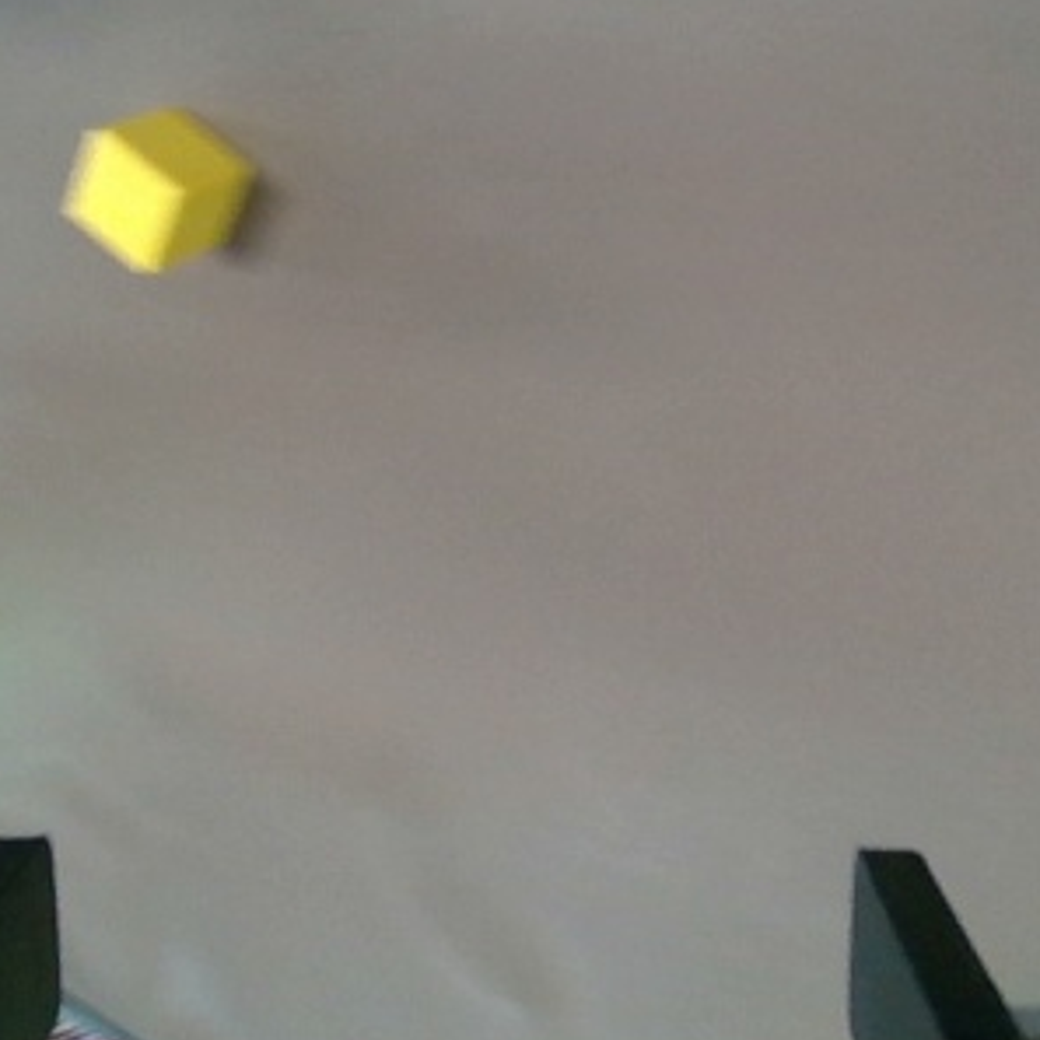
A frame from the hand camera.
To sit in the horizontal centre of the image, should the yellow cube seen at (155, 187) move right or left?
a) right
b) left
a)
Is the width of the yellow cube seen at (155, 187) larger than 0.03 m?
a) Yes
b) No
a)
